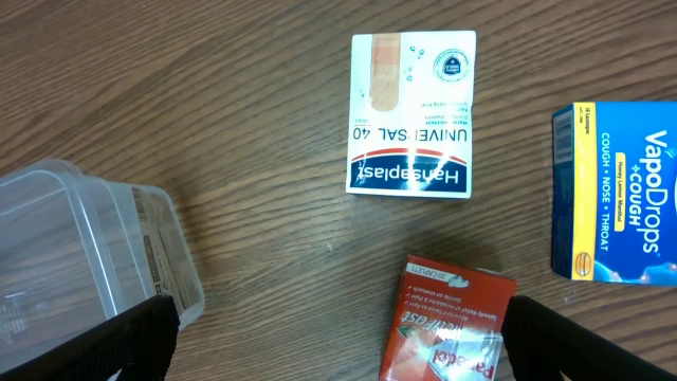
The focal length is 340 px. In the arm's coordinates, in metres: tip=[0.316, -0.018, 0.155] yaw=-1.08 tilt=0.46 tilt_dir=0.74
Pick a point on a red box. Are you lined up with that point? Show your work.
Red box: at (445, 342)
Where the gripper would land: (363, 240)
Gap right in the picture ≈ 0.054 m
Gap up in the picture ≈ -0.060 m
Picture right, in the arm's axes = (cos(yaw), sin(yaw)) = (cos(-1.08), sin(-1.08)) = (0.471, -0.882)
Picture up, in the arm's axes = (-sin(yaw), cos(yaw)) = (0.882, 0.471)
Move = gap right × picture right + gap up × picture up = 0.054 × (0.471, -0.882) + (-0.060) × (0.882, 0.471) = (-0.027, -0.076) m
Target = tip + move = (0.316, -0.018) + (-0.027, -0.076) = (0.289, -0.094) m
Length of the move = √((-0.027)² + (-0.076)²) = 0.081 m
Lined up (within 0.02 m)? 0.081 ≥ 0.02, so no
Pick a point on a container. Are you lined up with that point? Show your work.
Container: at (95, 253)
Where the gripper would land: (363, 240)
Gap right in the picture ≈ -0.136 m
Gap up in the picture ≈ 0.001 m
Picture right, in the arm's axes = (cos(yaw), sin(yaw)) = (cos(-1.08), sin(-1.08)) = (0.471, -0.882)
Picture up, in the arm's axes = (-sin(yaw), cos(yaw)) = (0.882, 0.471)
Move = gap right × picture right + gap up × picture up = -0.136 × (0.471, -0.882) + 0.001 × (0.882, 0.471) = (-0.063, 0.120) m
Target = tip + move = (0.316, -0.018) + (-0.063, 0.120) = (0.253, 0.102) m
Length of the move = √((-0.063)² + 0.120²) = 0.136 m
Lined up (within 0.02 m)? 0.136 ≥ 0.02, so no
